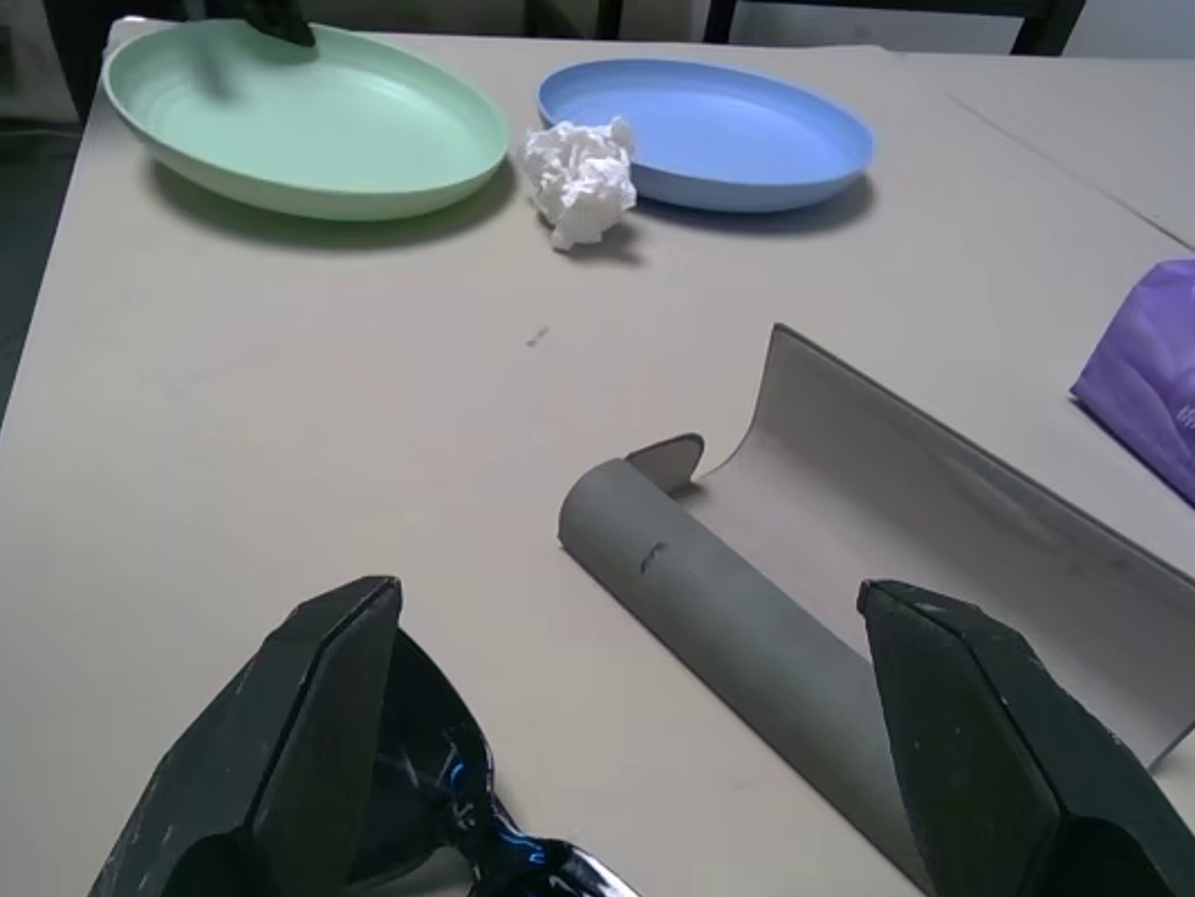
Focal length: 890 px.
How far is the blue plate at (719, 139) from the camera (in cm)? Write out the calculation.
Actual size ≈ 18.0 cm
Edge pixels: (538, 109), (868, 164)
Size in pixels = sqrt((868 - 538)^2 + (164 - 109)^2) = 335 px
Distance from the camera = focal length * actual size / size in pixels = 890 * 18.0 / 335 = 47.8 cm
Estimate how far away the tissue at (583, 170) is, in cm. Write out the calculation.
Actual size ≈ 5.0 cm
Edge pixels: (567, 122), (603, 231)
Size in pixels = sqrt((603 - 567)^2 + (231 - 122)^2) = 115 px
Distance from the camera = focal length * actual size / size in pixels = 890 * 5.0 / 115 = 38.7 cm
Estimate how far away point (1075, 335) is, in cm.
40.0
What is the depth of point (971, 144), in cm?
58.2
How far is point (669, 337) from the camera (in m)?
0.358
